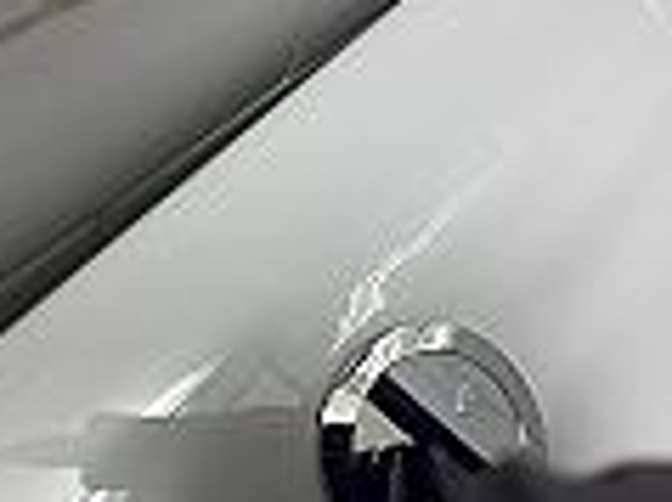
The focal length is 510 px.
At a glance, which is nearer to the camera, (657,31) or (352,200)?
(352,200)

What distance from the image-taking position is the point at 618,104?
16.9 cm

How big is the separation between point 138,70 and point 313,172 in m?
0.046

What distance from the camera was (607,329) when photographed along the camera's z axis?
0.137 metres

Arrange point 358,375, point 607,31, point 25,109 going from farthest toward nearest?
point 607,31
point 358,375
point 25,109

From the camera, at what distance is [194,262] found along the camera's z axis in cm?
11.3

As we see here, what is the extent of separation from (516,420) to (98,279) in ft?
0.331

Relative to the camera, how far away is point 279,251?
120mm

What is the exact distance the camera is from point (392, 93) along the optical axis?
0.144 metres

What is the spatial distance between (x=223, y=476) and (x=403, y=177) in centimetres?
8.4

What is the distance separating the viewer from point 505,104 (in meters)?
0.155

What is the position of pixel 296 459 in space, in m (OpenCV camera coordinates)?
(-0.008, 0.044, 0.105)

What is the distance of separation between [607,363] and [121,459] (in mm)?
120

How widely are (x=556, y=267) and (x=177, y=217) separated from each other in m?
0.101

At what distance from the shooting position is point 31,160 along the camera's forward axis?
10.1 cm

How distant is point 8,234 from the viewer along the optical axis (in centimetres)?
11.4

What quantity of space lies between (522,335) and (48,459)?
0.109 m

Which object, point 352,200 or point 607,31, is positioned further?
point 607,31

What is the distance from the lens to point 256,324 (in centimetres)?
11.3

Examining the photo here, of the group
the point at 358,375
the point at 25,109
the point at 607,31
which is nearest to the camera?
the point at 25,109

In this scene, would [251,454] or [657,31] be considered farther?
[657,31]

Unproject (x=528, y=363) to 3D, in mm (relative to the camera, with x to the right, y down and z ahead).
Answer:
(49, 29, 127)

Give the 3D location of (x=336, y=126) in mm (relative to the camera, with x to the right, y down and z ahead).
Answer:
(0, -33, 135)
